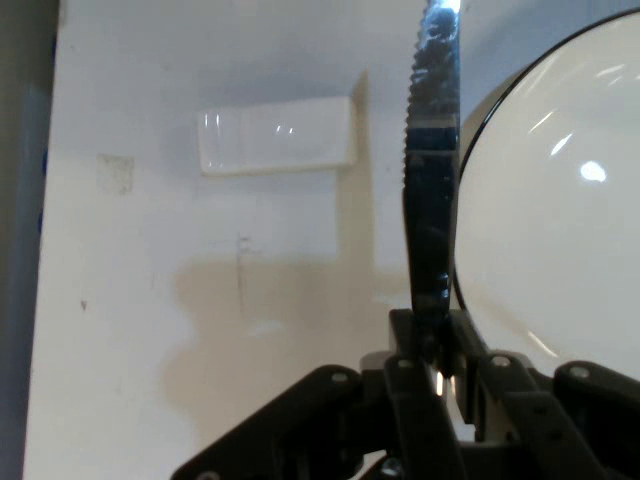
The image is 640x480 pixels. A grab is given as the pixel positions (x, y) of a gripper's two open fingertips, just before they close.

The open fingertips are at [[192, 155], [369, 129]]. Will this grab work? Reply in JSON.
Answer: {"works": true}

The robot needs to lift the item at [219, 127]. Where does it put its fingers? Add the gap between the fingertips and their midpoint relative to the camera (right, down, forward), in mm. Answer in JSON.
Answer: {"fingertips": [[274, 82], [283, 196]], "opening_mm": 54, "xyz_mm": [-20, -48, 293]}

